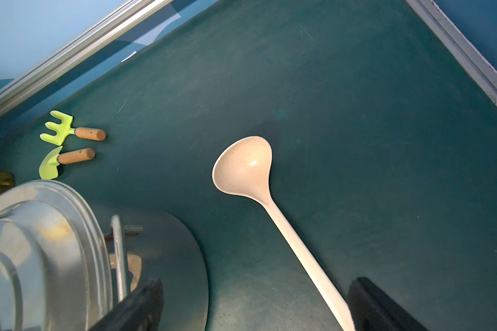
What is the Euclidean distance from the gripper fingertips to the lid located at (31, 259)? 17.7 cm.
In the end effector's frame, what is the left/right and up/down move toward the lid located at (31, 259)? 16.6 cm left / 3.4 cm down.
